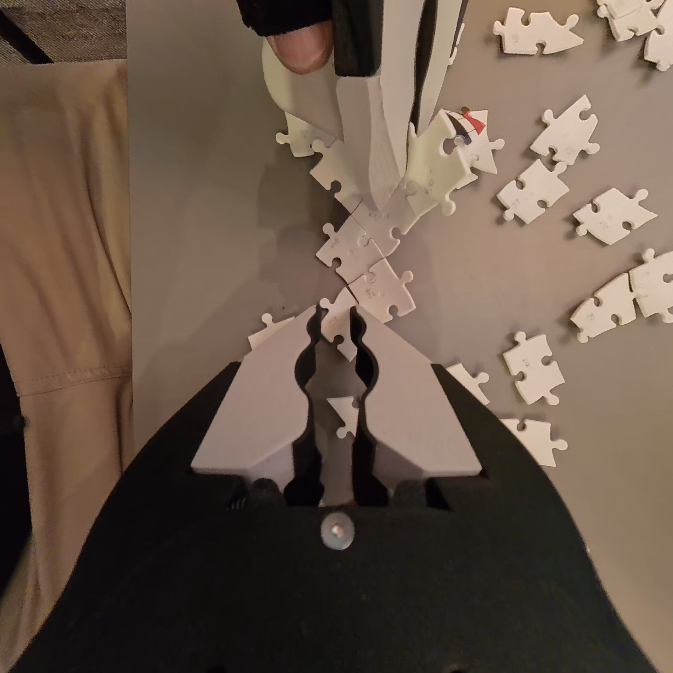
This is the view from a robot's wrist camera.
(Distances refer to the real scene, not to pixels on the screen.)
As the crow flies, the spot at 451,49 to the spot at 1,138 is ten inches.
Of the two, the spot at 387,517 and the grey table at 204,218, the farther is the grey table at 204,218.
A string stretched from the grey table at 204,218 to the spot at 387,517 would measure seven inches.
